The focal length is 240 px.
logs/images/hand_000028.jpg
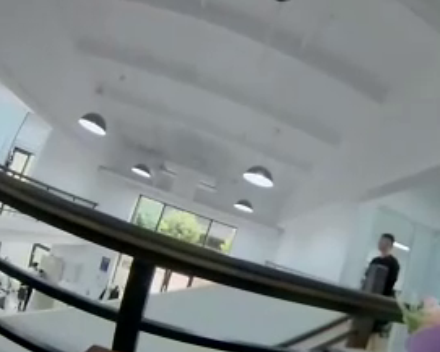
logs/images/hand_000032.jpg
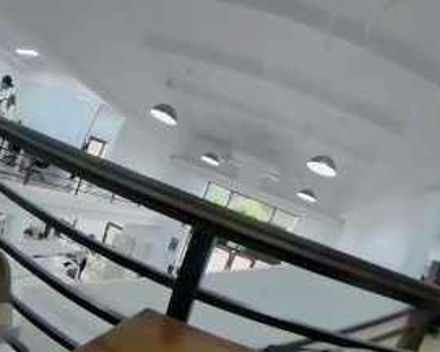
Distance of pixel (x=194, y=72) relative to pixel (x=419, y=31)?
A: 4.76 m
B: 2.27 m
A
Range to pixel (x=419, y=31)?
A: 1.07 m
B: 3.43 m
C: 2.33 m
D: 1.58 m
C
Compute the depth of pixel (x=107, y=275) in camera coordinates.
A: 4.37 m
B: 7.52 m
B
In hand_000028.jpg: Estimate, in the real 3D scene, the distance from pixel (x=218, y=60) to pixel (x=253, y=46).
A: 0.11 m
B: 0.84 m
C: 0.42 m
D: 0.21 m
B
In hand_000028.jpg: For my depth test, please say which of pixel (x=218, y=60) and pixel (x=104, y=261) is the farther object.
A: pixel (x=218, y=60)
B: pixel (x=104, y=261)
B
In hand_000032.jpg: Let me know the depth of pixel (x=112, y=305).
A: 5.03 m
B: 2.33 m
B
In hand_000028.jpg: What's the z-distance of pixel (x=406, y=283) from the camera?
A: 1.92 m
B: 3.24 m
B
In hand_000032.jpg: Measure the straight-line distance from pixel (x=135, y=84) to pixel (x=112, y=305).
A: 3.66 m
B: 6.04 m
B
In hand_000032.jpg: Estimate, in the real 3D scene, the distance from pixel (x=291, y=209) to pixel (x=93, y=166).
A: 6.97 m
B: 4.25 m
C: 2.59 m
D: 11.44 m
A
